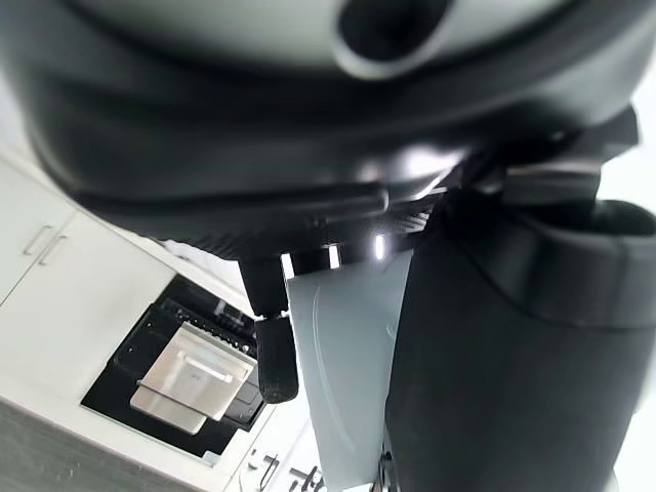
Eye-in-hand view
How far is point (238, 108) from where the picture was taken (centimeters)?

Its depth is about 4.5 cm.

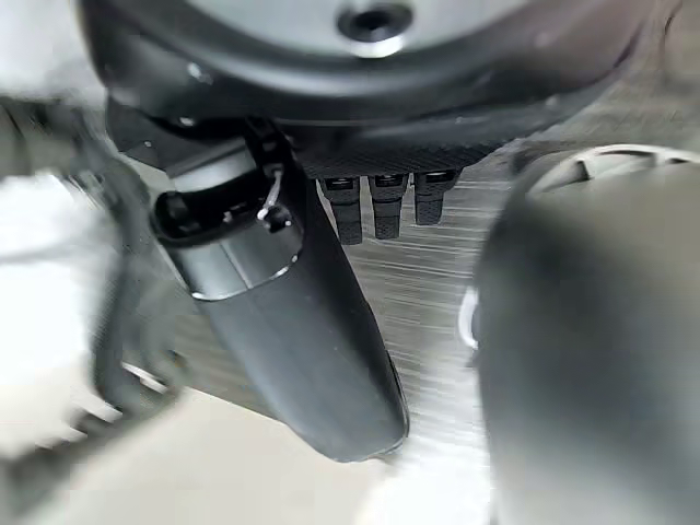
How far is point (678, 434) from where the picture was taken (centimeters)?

Its depth is about 10.5 cm.

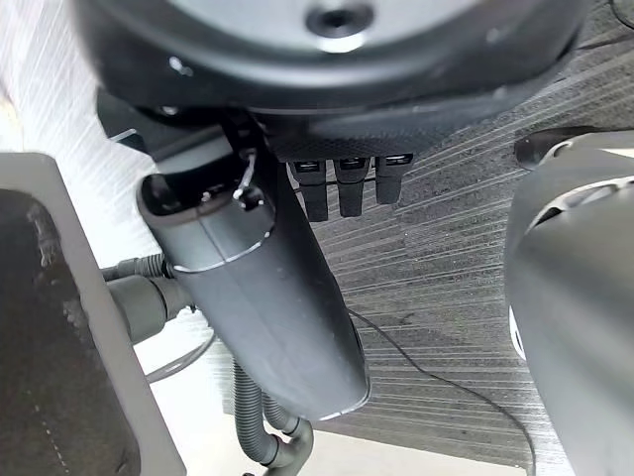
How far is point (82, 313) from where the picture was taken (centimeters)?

Its depth is about 22.3 cm.

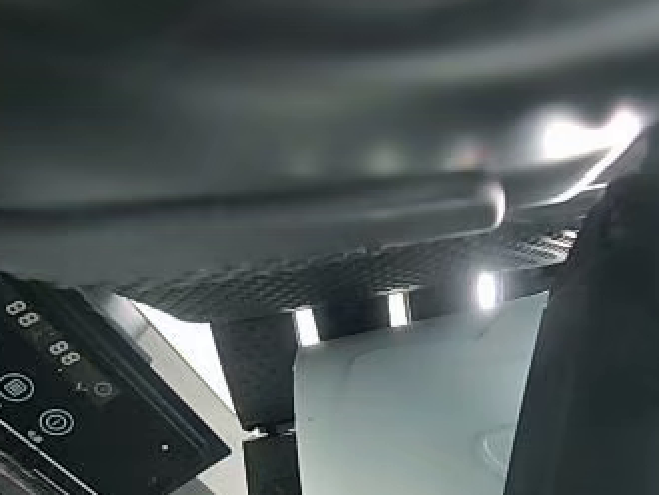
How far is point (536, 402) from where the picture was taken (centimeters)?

Its depth is about 6.8 cm.

